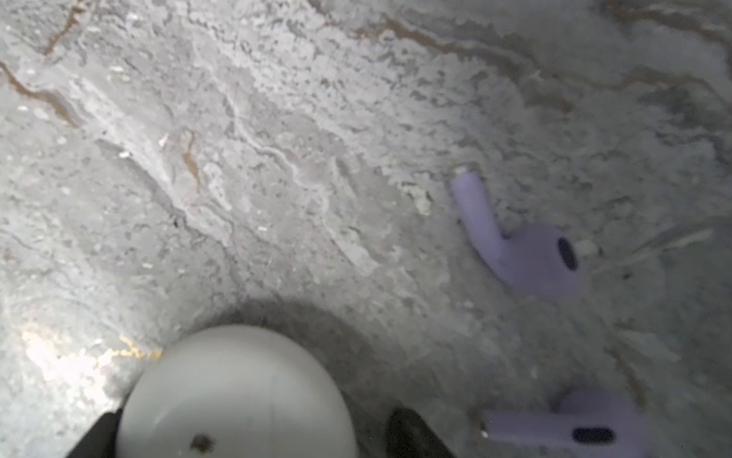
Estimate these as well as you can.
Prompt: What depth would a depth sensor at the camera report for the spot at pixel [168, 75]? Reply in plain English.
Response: 8.9 centimeters from the camera.

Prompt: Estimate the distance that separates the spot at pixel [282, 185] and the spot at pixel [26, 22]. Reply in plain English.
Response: Close to 7.3 centimeters.

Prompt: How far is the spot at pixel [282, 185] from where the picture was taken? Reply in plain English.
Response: About 9.7 centimeters from the camera.

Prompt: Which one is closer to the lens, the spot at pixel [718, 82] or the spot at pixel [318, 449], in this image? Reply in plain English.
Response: Pretty sure it's the spot at pixel [318, 449].

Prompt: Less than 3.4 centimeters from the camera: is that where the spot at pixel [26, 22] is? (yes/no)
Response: no

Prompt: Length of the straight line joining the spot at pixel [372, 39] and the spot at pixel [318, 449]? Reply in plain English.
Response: 8.5 centimeters

